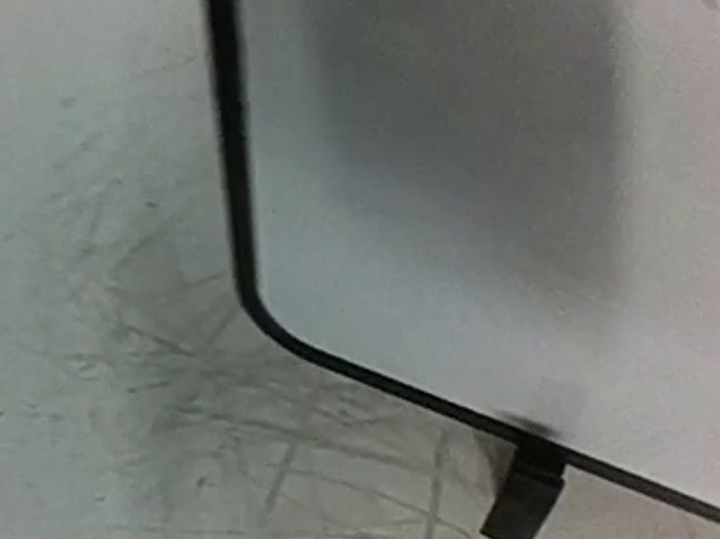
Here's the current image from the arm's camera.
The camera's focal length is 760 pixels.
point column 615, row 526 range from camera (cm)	19.2
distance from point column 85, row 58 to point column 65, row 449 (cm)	12.7
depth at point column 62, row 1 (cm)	23.6
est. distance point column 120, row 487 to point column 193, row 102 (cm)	11.8
